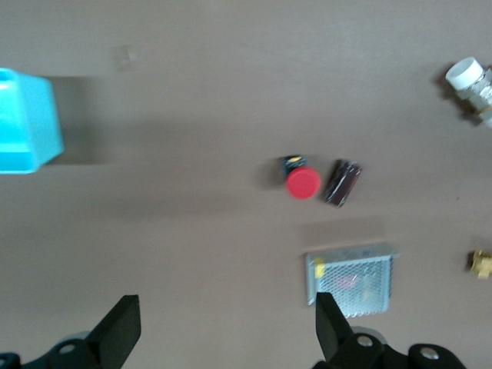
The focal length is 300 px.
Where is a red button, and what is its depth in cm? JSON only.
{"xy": [301, 181], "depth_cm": 34.2}
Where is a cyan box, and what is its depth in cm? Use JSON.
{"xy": [27, 124], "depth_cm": 31.5}
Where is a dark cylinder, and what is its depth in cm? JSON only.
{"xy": [344, 182], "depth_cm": 40.1}
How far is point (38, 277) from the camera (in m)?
0.446
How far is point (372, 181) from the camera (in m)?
0.427
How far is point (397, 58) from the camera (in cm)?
37.5
